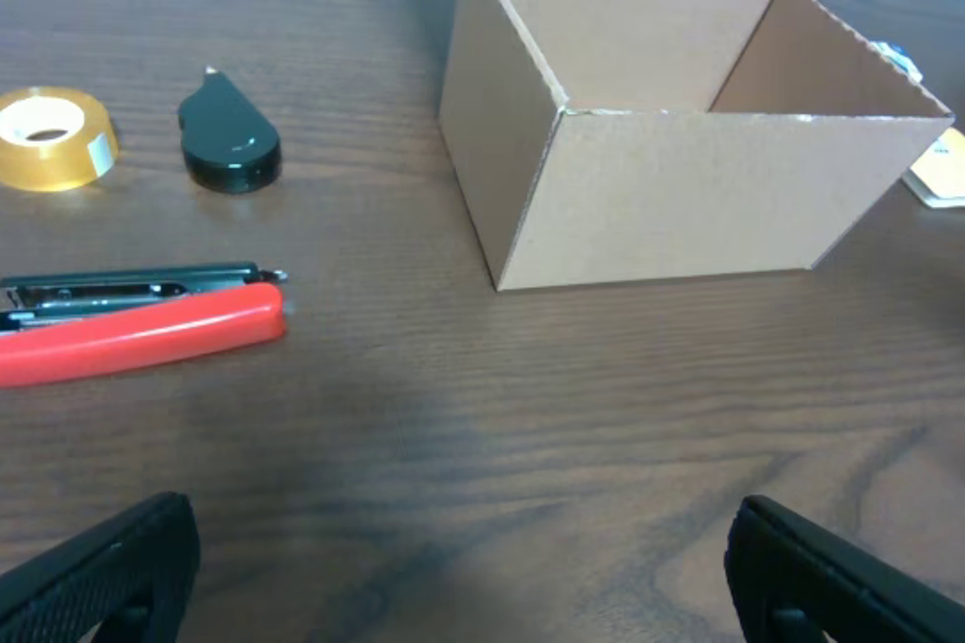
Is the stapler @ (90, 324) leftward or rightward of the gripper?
left
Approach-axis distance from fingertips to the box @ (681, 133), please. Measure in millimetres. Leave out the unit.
151
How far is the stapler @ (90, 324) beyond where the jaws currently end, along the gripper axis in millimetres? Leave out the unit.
114
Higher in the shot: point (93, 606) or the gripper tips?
the gripper tips
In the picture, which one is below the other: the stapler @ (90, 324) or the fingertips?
the fingertips
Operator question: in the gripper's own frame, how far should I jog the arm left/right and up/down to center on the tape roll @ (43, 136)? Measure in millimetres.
194 to the left; 32 up
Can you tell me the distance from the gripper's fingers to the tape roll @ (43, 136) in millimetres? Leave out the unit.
286
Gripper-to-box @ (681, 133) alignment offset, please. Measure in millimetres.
83 to the right; 41 up
